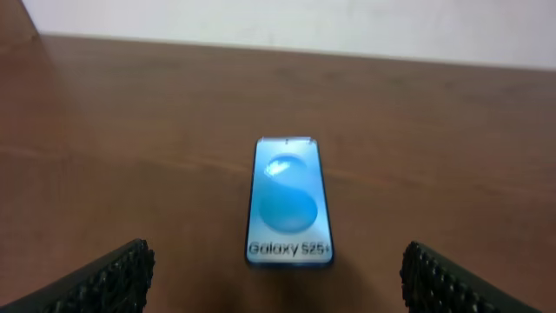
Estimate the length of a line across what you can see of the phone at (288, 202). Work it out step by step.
True size ~ 7.2 cm
Edges: (250, 202), (326, 202)
Size in pixels = 326 - 250 = 76 px
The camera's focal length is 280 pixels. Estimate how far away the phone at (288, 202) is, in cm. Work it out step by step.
Depth = focal length * true size / size in pixels = 280 * 7.2 / 76 = 26.5 cm
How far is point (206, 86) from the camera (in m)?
0.446
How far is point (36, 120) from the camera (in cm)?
36.5
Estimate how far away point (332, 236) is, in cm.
25.1
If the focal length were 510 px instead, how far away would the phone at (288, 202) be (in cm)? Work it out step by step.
Depth = focal length * true size / size in pixels = 510 * 7.2 / 76 = 48.3 cm
